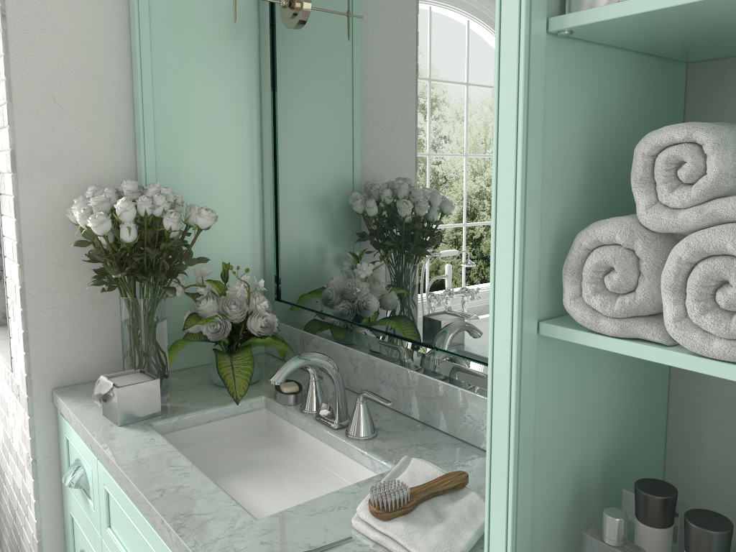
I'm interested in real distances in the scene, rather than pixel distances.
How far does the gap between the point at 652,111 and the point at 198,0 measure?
61.7 inches

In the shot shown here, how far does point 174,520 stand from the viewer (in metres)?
1.22

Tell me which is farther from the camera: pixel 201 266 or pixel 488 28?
pixel 201 266

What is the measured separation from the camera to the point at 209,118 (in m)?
2.14

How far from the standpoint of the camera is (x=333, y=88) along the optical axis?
6.29 ft

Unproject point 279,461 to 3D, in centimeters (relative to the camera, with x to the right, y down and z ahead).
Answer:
(-24, 57, 171)

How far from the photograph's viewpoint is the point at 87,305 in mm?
2007

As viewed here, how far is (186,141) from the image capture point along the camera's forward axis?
210cm

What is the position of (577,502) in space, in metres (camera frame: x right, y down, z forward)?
(0.33, 0.40, 1.01)

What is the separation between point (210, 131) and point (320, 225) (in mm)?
512

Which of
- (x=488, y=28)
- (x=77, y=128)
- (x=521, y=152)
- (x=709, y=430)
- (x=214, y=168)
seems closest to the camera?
(x=521, y=152)

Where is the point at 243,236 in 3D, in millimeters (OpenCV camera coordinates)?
(-442, -46, 2258)

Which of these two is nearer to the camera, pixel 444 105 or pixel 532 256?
pixel 532 256

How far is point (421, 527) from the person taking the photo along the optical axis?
1.14 meters

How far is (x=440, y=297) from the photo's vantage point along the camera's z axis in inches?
63.7

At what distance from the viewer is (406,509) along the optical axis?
1184 millimetres

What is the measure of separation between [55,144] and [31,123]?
0.08 metres

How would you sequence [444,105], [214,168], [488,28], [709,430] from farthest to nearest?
[214,168] > [444,105] > [488,28] > [709,430]

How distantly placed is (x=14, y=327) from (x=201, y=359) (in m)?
0.59

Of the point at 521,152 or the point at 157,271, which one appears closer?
the point at 521,152

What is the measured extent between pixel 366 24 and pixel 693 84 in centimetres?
94

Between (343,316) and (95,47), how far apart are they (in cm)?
112

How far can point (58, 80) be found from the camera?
190 centimetres
